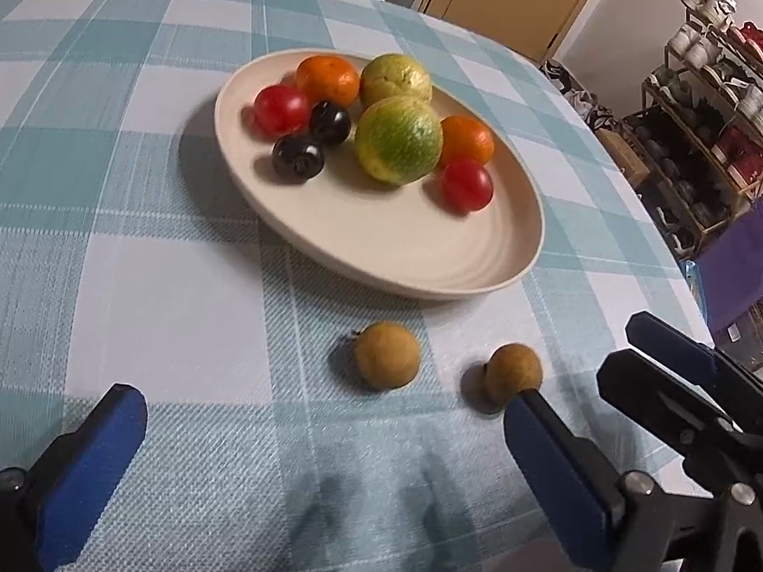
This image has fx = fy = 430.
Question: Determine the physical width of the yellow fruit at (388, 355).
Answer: 28 mm

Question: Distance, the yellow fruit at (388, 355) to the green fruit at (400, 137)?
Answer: Approximately 128 mm.

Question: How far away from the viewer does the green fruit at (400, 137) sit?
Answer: 237 mm or so.

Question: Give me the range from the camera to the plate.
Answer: Roughly 247 mm from the viewpoint.

